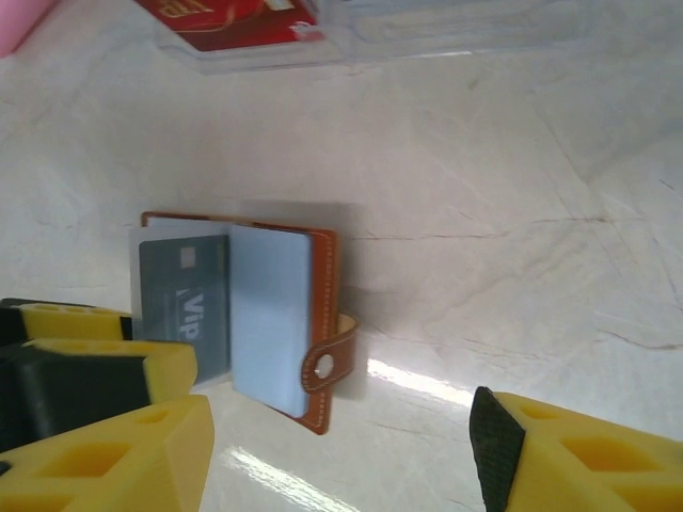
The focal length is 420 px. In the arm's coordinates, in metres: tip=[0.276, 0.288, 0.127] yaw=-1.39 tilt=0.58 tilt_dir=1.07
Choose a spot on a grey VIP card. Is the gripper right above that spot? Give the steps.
Grey VIP card: pixel (181, 303)
Spot straight below the gripper: (455, 309)
Offset right in the picture ~ -0.122 m
Offset up in the picture ~ 0.003 m
Picture right, in the arm's axes = (cos(yaw), sin(yaw)) = (cos(-1.39), sin(-1.39)) = (0.180, -0.984)
Picture up, in the arm's axes = (-sin(yaw), cos(yaw)) = (0.984, 0.180)
Move = offset right * picture right + offset up * picture up = -0.122 * (0.180, -0.984) + 0.003 * (0.984, 0.180) = (-0.019, 0.121) m
New position = tip + move = (0.276, 0.288) + (-0.019, 0.121) = (0.257, 0.409) m
Length of the move = sqrt((-0.019)**2 + 0.121**2) = 0.122 m
Lined up (within 0.02 m)? 0.122 >= 0.02, so no
